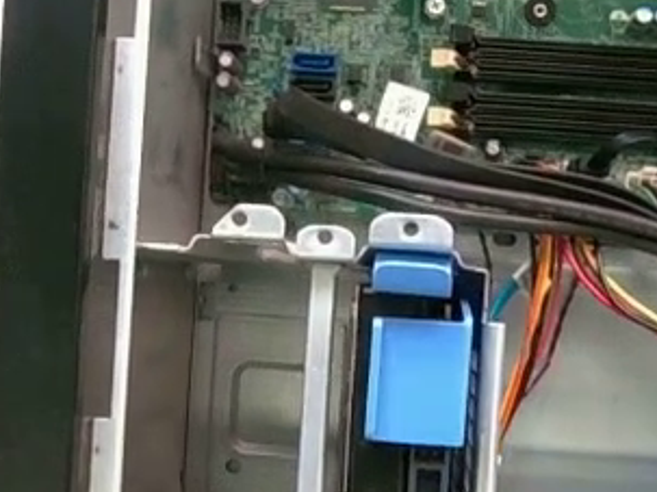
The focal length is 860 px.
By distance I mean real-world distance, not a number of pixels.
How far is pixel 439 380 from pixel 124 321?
65 mm

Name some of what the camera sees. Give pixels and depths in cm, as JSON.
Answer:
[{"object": "disk", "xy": [419, 393], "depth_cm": 17.8}, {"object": "drive cage", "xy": [246, 415], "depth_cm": 33.6}]

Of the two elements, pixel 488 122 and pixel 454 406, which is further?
pixel 488 122

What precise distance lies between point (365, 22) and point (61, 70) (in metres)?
0.175

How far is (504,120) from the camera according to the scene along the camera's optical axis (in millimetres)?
313

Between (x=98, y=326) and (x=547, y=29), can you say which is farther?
(x=547, y=29)

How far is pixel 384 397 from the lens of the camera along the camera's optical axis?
179 millimetres

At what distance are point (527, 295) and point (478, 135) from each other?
70 millimetres

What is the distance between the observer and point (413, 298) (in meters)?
0.183

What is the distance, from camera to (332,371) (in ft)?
0.610

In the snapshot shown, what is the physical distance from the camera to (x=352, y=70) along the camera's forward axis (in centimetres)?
32.3

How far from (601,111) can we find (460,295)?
0.154 m

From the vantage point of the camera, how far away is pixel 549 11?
0.319 m

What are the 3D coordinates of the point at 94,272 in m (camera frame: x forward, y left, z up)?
(0.172, 0.046, -0.005)

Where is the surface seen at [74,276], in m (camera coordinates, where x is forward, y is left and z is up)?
(0.168, 0.049, -0.006)

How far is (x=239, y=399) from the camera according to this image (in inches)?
13.24

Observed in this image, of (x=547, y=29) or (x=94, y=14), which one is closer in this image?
(x=94, y=14)

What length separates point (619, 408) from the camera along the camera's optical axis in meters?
0.327
